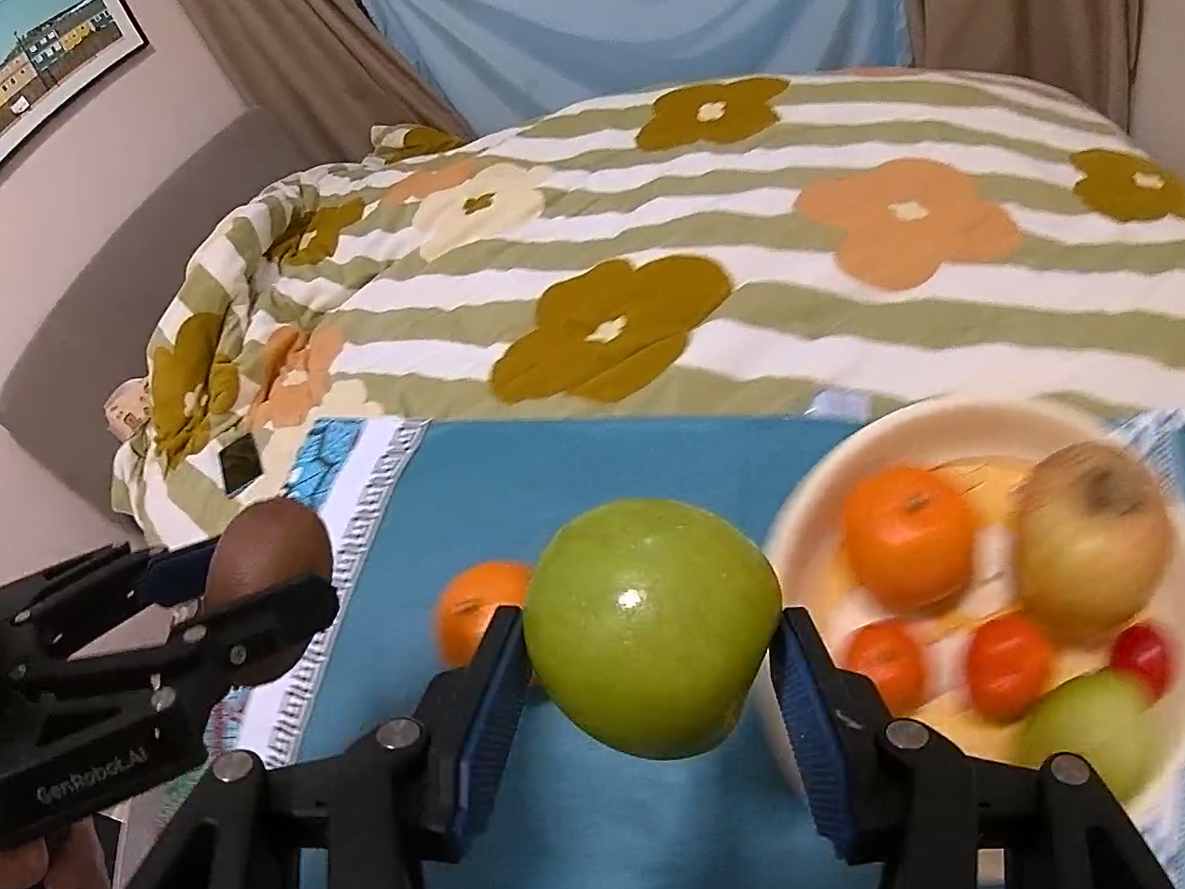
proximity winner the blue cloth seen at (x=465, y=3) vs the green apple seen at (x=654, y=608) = green apple
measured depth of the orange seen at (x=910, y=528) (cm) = 19.3
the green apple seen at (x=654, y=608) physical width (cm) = 4.5
